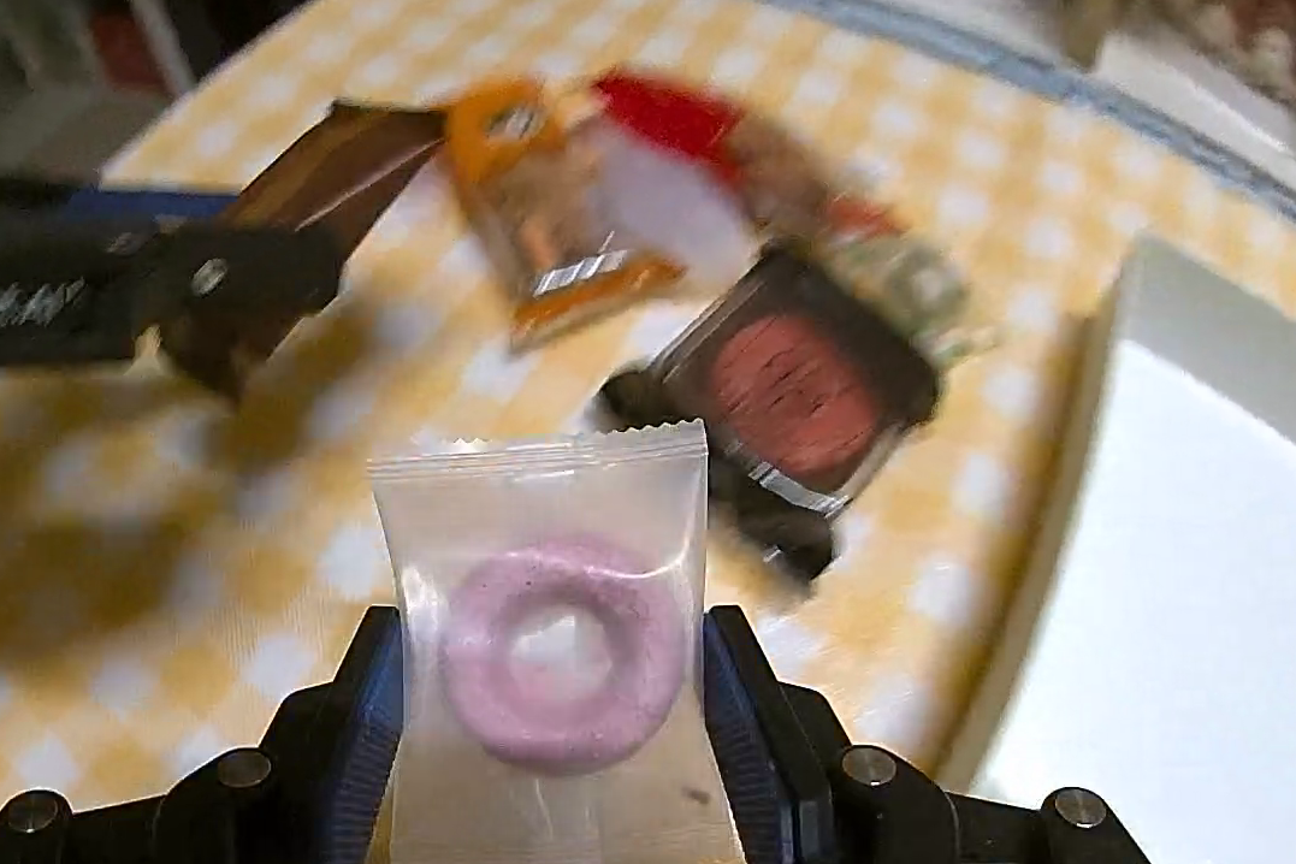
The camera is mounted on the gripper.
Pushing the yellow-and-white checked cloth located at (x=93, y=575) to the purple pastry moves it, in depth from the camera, closer
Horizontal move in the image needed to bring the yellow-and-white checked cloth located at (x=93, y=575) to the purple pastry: right.
